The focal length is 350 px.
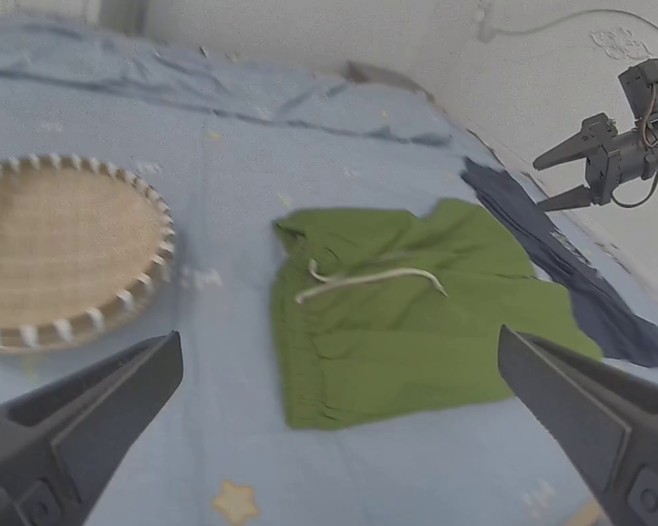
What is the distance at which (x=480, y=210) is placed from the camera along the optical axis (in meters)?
0.597

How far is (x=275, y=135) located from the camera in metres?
0.743

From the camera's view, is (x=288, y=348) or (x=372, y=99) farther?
(x=372, y=99)

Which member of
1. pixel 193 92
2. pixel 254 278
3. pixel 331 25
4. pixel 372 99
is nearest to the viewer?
pixel 254 278

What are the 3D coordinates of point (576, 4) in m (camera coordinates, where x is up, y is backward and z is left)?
(0.816, -0.781, -0.856)

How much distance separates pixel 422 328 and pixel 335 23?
1732 mm

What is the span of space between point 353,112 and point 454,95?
794 millimetres

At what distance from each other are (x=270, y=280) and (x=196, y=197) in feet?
0.615

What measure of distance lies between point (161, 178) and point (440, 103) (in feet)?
4.663

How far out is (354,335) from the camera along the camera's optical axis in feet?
1.274

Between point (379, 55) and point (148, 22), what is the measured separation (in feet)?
4.221

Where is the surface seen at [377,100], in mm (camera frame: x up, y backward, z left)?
(494, -979, -149)

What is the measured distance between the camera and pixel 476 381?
1.299ft

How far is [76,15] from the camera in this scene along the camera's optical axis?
2.796ft

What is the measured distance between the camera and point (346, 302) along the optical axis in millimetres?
436

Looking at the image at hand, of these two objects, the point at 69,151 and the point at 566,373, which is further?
the point at 69,151

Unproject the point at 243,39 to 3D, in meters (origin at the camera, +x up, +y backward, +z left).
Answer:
(1.115, -1.492, 0.458)

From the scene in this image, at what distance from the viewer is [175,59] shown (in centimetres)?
74.4

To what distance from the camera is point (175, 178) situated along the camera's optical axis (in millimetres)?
523

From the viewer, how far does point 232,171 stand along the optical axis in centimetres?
58.9

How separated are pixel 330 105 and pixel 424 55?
122.8 centimetres

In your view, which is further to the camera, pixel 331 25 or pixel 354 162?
pixel 331 25

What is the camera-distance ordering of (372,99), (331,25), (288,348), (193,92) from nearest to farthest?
(288,348) < (193,92) < (372,99) < (331,25)
